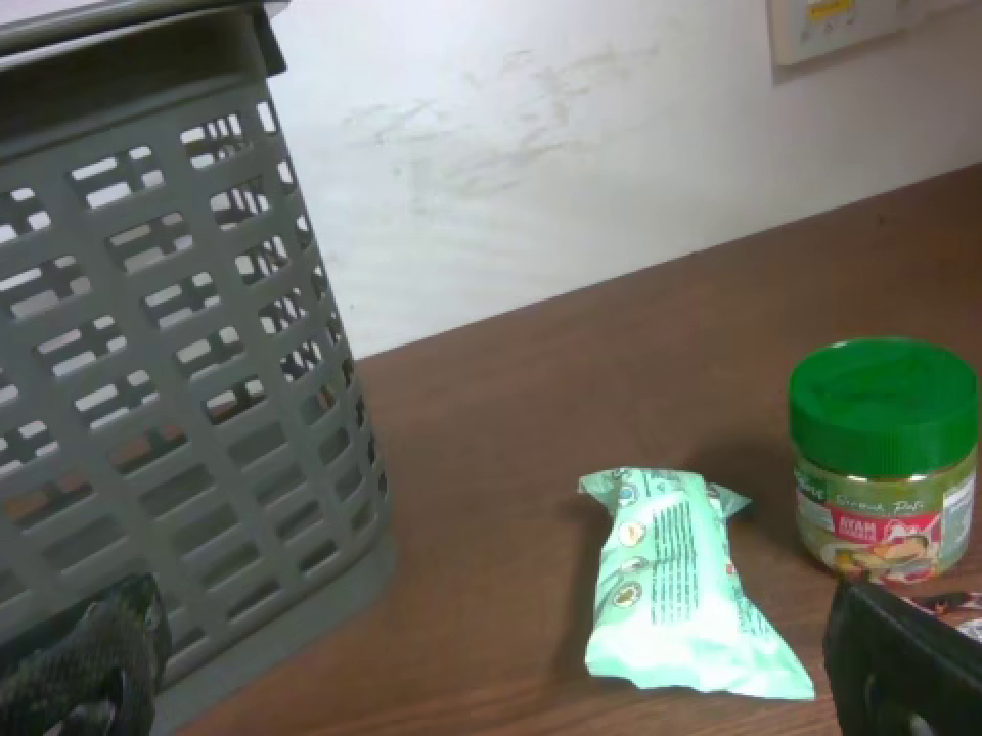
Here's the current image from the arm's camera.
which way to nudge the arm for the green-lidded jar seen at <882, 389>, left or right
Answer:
right
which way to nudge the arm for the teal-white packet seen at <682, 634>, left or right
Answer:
right
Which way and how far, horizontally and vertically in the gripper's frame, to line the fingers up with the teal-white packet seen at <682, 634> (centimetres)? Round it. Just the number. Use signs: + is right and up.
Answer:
[7, -12]
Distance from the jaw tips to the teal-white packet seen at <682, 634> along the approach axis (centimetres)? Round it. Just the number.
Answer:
11
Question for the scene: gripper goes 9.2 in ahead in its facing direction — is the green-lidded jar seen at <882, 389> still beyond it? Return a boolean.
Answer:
false
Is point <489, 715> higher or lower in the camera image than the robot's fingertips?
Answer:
lower
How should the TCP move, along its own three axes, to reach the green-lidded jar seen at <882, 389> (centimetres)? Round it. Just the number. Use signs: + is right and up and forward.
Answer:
[15, -4, 16]
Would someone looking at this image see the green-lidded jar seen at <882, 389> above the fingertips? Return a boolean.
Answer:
true
